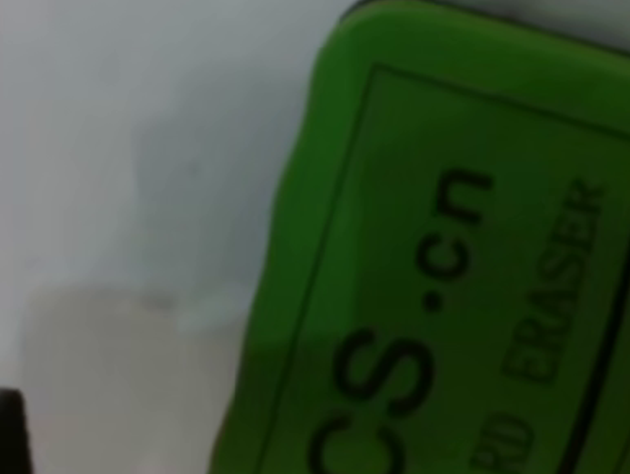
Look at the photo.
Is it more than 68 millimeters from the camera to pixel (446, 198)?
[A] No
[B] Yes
[B] Yes
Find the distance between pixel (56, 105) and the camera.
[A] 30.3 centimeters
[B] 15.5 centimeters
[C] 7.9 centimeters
[B] 15.5 centimeters
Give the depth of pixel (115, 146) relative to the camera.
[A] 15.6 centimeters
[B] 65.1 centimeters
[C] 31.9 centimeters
[A] 15.6 centimeters
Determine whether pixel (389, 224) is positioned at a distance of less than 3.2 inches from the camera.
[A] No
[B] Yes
[A] No
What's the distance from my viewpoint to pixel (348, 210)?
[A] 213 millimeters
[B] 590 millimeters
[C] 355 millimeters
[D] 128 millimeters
[D] 128 millimeters
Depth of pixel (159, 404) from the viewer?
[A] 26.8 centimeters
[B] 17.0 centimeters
[B] 17.0 centimeters
